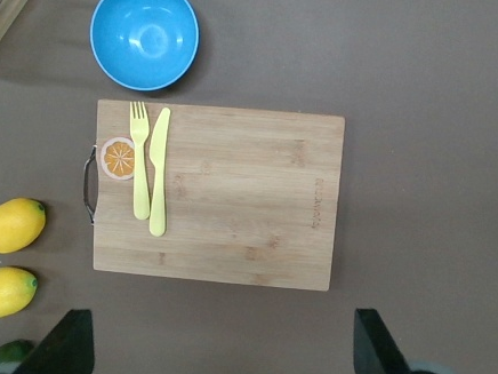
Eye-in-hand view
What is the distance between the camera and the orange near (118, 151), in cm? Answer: Approximately 59.2 centimeters.
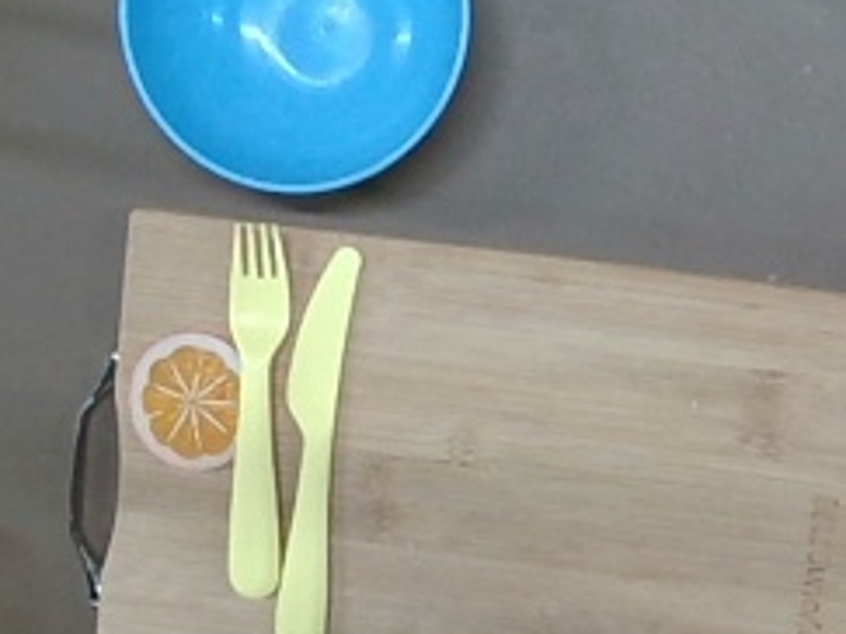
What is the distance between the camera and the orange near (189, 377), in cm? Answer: Approximately 56.6 centimeters.
